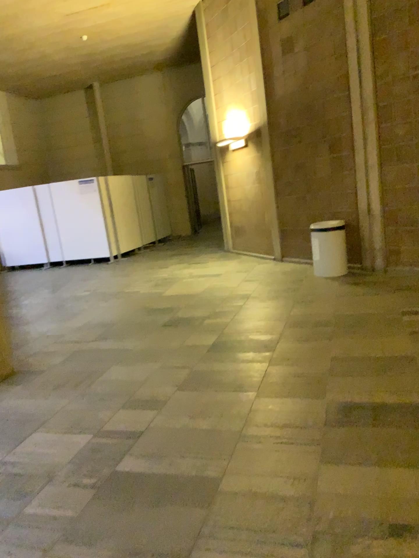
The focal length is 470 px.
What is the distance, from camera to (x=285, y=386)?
3.20m

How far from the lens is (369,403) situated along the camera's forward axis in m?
2.81

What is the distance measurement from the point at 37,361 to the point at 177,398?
1721mm

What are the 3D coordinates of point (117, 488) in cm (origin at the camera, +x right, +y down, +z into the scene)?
(-45, 106, 230)

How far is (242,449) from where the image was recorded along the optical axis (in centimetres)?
250

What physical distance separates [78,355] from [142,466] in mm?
2093

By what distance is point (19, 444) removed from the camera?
285 centimetres

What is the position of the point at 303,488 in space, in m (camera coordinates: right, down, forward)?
(0.43, 0.98, 2.12)

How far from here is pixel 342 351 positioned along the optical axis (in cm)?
370

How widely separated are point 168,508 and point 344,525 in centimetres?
77

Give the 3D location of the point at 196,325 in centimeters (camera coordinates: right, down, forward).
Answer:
(-13, 54, 486)

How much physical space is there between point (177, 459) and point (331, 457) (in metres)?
0.80

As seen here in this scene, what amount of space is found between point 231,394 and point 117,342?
1.78 meters

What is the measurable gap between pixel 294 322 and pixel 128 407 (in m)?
2.01

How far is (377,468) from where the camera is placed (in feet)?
7.17

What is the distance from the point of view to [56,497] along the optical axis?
2289 mm

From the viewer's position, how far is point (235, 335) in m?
4.39

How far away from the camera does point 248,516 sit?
1985mm
